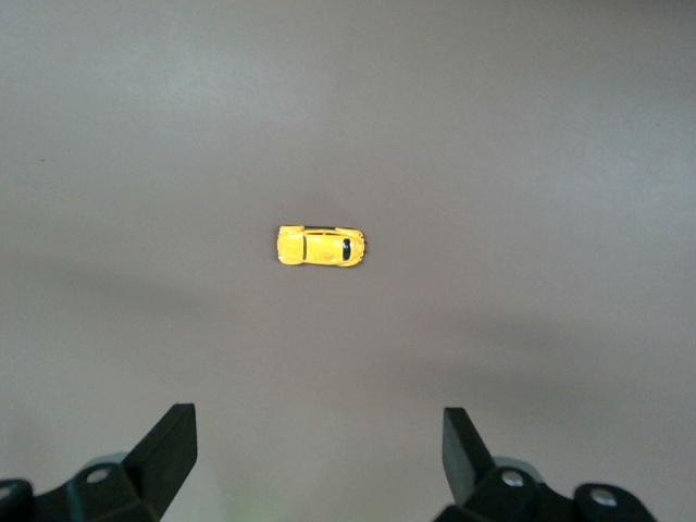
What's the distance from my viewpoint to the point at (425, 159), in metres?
Maybe 0.499 metres.
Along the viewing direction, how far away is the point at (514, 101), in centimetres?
Depth: 47.9 centimetres.
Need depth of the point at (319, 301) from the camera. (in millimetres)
Approximately 541 millimetres.
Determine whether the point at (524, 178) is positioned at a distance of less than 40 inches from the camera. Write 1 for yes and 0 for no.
1
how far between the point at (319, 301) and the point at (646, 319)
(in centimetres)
About 40.8 centimetres.
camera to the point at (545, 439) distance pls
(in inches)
Looks like 21.9 inches.
